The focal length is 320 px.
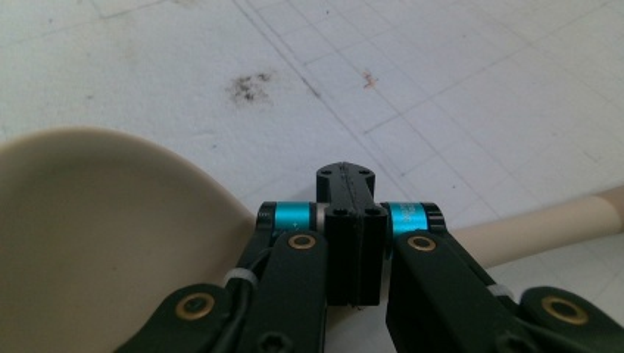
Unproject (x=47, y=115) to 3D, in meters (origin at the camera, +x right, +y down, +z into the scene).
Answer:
(-0.108, -0.025, 0.130)

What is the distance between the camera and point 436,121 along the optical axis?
143 millimetres

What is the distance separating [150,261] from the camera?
88 mm

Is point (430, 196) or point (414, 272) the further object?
point (430, 196)

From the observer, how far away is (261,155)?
0.420ft

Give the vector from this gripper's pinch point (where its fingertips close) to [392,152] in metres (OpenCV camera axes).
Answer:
(0.023, -0.016, 0.021)

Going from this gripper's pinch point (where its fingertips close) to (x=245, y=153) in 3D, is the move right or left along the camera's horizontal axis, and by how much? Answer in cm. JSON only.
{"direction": "left", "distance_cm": 3.7}

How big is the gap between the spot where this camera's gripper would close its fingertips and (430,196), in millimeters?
38

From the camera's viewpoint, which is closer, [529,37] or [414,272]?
[414,272]

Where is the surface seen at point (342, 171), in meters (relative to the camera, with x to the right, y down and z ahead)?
(0.010, -0.001, 0.098)

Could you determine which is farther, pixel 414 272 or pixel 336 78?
pixel 336 78

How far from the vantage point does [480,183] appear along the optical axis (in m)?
0.128

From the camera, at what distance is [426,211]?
0.271ft

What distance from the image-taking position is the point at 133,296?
3.36 inches

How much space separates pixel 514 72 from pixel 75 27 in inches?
8.72

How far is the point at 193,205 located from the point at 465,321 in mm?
75

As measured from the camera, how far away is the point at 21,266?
81 mm

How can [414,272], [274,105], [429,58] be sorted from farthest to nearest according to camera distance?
[429,58]
[274,105]
[414,272]

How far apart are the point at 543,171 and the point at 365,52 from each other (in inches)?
3.85

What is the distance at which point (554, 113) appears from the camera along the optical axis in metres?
0.151

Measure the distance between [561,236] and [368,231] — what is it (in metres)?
0.089

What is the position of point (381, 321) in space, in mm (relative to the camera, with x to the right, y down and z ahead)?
(19, 40, 86)

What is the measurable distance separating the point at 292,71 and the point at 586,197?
0.448 feet

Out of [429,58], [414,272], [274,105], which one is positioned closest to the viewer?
[414,272]

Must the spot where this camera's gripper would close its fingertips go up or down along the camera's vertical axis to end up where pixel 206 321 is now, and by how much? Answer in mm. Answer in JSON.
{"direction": "down", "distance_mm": 17}

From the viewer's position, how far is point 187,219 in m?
0.092

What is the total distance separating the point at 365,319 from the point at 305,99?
95 millimetres
